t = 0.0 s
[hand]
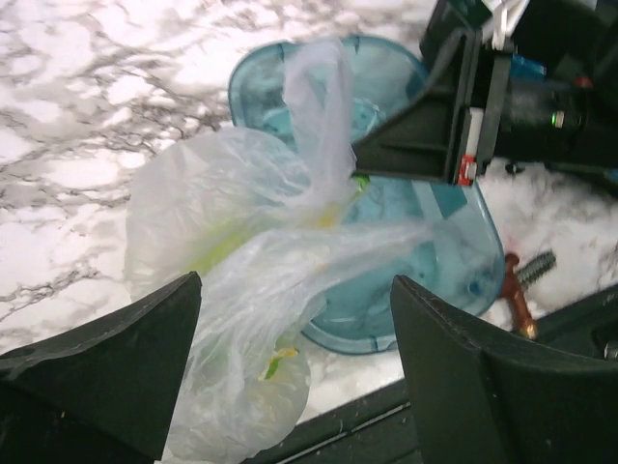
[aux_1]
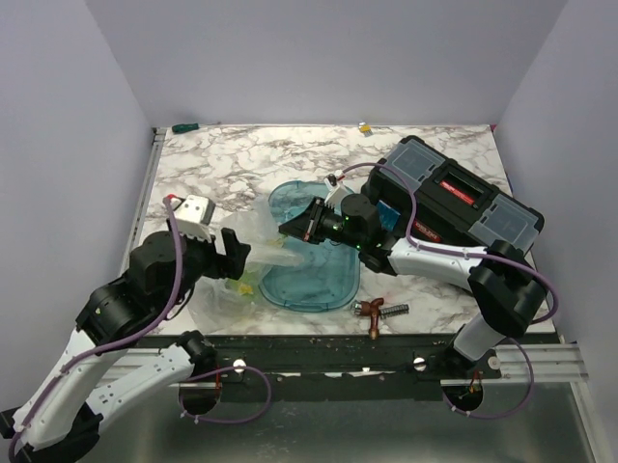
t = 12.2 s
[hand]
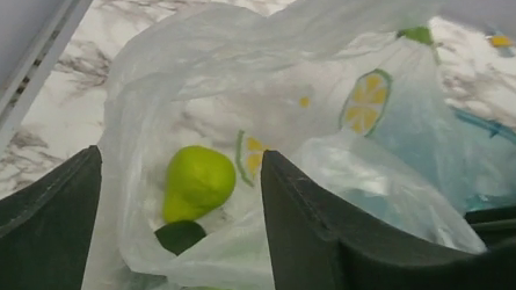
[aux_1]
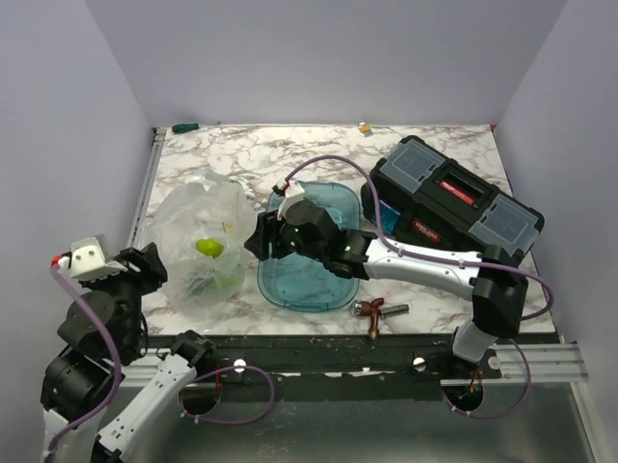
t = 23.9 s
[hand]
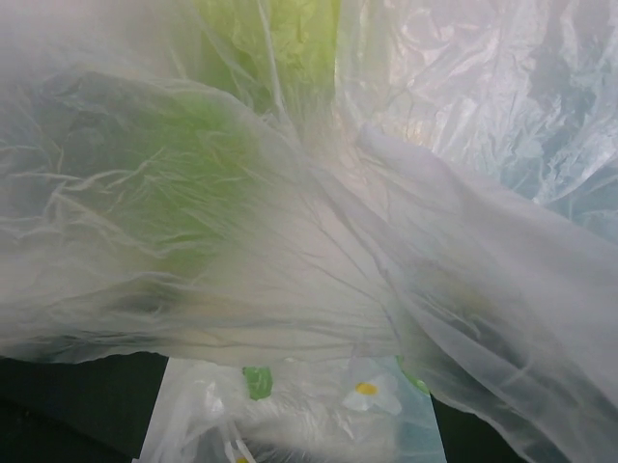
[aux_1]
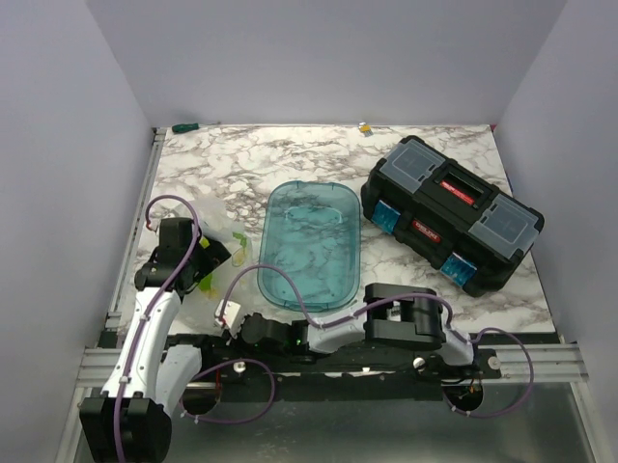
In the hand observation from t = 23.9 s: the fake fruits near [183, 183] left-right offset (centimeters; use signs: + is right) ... -6.1
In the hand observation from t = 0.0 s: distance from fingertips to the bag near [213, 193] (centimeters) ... 17.6
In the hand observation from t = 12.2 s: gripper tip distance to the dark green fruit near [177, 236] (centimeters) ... 30.1
